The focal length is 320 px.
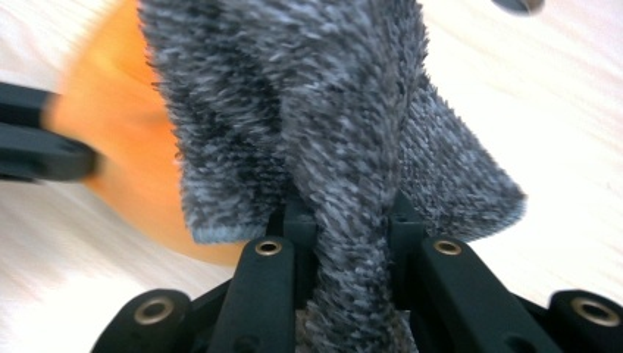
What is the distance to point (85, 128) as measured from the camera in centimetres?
11.7

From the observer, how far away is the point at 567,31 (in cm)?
25.4

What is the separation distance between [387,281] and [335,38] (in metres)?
0.06

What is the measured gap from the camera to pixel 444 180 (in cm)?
10.5

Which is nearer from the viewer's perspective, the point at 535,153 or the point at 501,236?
the point at 501,236

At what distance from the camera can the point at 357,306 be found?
3.03 inches

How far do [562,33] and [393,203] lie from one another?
0.904 ft

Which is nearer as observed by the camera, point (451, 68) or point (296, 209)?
point (296, 209)

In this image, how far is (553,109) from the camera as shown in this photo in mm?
225

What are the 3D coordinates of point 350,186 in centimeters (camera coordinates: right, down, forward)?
(0.9, 0.2, 7.5)

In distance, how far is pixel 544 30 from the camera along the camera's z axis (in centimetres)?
25.3

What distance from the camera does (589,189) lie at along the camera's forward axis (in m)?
0.20

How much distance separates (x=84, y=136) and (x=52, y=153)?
12mm

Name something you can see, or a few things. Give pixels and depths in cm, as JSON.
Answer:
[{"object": "grey fuzzy cloth", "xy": [331, 111], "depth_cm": 7.1}]

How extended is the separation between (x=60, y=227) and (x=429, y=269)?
7.64 inches

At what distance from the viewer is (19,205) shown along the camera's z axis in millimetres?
176

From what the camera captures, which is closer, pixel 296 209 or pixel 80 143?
pixel 296 209

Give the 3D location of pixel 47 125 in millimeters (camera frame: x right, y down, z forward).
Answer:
(-96, -18, 116)
